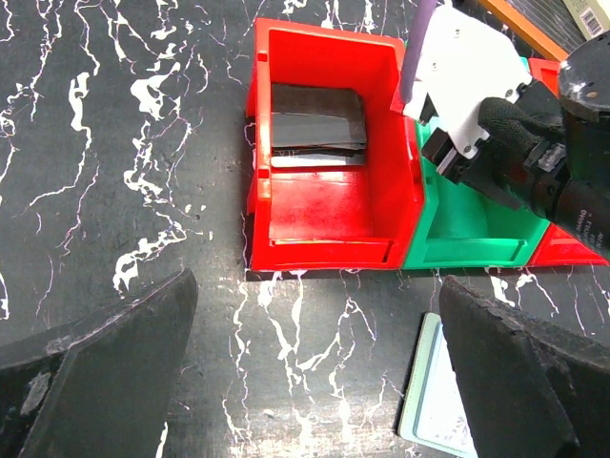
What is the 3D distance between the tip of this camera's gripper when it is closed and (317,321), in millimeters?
193

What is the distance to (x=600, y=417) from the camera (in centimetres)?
6.1

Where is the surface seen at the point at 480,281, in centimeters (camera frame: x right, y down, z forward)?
(16.5, 4.9, 37.7)

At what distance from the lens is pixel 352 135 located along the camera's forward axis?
366 mm

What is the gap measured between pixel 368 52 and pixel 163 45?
18.0 cm

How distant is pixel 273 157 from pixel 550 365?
0.984 ft

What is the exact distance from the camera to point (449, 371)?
0.337 m

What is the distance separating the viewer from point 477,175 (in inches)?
10.61

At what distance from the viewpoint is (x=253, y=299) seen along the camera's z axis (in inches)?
12.89

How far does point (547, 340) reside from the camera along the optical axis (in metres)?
0.084

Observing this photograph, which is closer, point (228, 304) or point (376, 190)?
point (228, 304)

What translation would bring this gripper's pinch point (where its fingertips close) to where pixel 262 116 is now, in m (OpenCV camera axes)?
(-0.032, -0.094, 0.129)

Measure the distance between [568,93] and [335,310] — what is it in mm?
230

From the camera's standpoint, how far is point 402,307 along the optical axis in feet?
1.158

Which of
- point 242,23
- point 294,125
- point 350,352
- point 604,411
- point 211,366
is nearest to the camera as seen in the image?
point 604,411

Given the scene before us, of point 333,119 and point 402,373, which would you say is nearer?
point 402,373

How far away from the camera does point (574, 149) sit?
0.591ft

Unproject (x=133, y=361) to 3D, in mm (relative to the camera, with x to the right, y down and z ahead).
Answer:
(-42, 33, 103)

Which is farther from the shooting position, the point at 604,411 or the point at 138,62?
the point at 138,62

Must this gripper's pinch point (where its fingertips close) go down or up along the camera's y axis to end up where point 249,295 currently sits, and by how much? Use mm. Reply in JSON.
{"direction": "down", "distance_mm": 33}

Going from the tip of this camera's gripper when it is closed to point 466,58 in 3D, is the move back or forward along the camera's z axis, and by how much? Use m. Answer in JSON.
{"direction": "forward", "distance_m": 0.068}

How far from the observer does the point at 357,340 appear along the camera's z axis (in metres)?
0.337

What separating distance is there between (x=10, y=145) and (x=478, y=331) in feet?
1.152

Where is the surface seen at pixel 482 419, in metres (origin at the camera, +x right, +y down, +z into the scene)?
(0.048, 0.051, 0.107)

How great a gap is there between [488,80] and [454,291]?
15.9cm

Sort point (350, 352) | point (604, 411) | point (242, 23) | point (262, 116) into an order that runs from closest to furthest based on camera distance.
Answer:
point (604, 411) < point (262, 116) < point (350, 352) < point (242, 23)

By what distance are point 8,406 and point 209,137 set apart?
1.022ft
